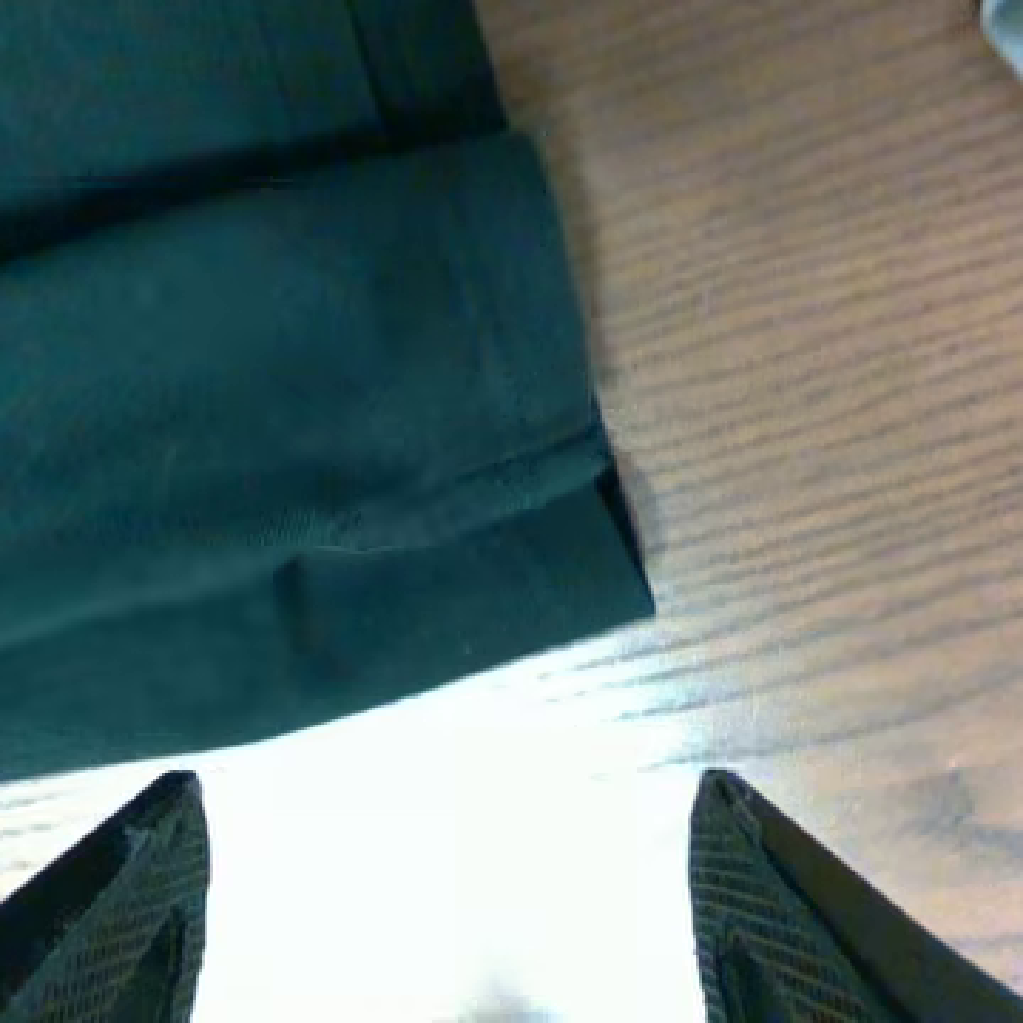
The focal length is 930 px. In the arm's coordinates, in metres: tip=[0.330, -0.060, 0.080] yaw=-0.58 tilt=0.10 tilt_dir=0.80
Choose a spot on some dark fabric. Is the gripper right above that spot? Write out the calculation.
Dark fabric: at (103, 484)
Spot straight below the gripper: (439, 536)
Gap right in the picture ≈ -0.063 m
Gap up in the picture ≈ 0.011 m
Picture right, in the arm's axes = (cos(yaw), sin(yaw)) = (cos(-0.58), sin(-0.58)) = (0.836, -0.548)
Picture up, in the arm's axes = (-sin(yaw), cos(yaw)) = (0.548, 0.836)
Move = gap right × picture right + gap up × picture up = -0.063 × (0.836, -0.548) + 0.011 × (0.548, 0.836) = (-0.047, 0.044) m
Goal = tip + move = (0.330, -0.060) + (-0.047, 0.044) = (0.283, -0.016) m
Distance to move = √((-0.047)² + 0.044²) = 0.064 m
Lined up (within 0.02 m)? 0.064 ≥ 0.02, so no
